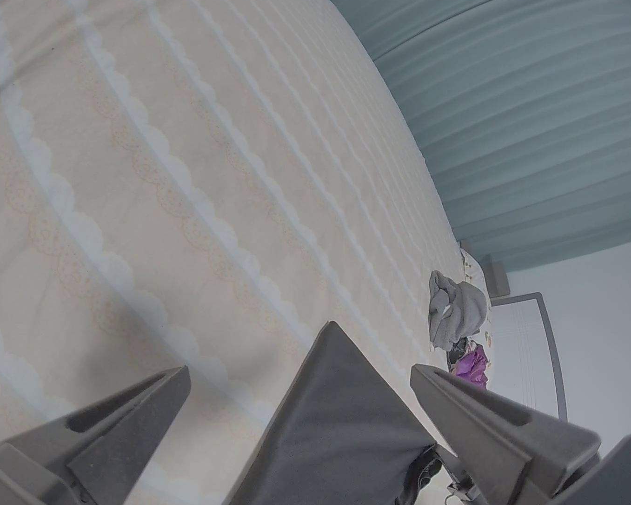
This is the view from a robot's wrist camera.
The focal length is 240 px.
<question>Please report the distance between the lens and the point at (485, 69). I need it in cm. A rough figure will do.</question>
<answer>96 cm</answer>
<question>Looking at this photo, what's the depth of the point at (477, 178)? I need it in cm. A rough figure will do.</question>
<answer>132 cm</answer>
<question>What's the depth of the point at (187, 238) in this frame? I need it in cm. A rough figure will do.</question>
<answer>15 cm</answer>
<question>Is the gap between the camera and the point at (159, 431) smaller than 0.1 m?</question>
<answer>yep</answer>
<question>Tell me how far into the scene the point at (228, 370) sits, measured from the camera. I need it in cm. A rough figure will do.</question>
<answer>15 cm</answer>
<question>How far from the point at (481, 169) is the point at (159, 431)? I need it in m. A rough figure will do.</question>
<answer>1.73 m</answer>
